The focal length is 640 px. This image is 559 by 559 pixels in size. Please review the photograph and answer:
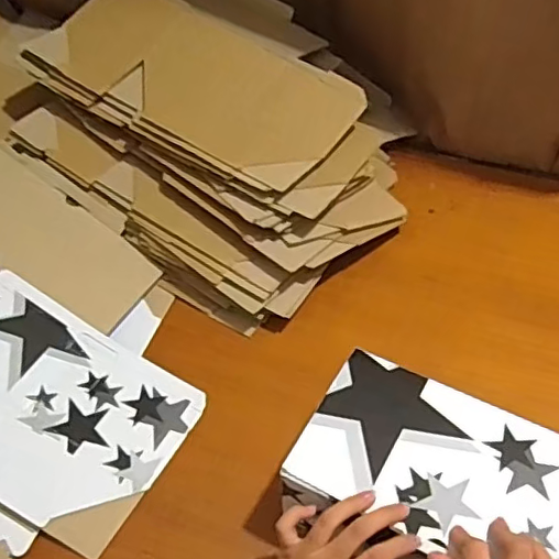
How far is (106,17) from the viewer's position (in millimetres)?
866

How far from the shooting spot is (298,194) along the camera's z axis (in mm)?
733

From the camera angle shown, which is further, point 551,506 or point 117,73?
point 117,73

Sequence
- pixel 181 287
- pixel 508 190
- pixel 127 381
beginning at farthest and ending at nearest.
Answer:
pixel 508 190
pixel 181 287
pixel 127 381

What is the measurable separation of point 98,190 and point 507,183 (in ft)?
1.77

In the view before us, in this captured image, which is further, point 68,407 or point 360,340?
point 360,340

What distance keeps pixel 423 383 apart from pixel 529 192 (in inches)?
16.65

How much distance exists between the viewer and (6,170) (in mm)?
791

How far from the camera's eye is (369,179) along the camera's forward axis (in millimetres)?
792

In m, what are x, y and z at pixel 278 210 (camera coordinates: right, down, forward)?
(0.000, -0.074, 0.723)

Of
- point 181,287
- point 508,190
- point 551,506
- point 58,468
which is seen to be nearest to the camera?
point 551,506

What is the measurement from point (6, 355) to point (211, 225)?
26.6 cm

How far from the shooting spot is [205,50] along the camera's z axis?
820 millimetres

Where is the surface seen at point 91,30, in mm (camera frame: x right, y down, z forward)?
(-236, -310, 862)

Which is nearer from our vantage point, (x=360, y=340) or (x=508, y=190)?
(x=360, y=340)

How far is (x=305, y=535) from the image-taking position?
494 mm

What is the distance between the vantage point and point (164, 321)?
2.479 feet

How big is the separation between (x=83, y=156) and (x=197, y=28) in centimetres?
21.1

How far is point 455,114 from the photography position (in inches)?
34.39

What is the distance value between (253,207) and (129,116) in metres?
0.20

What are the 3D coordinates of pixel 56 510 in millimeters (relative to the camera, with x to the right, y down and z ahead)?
(-214, 221, 597)

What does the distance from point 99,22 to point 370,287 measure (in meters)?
0.48

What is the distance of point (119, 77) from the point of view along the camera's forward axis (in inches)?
32.09
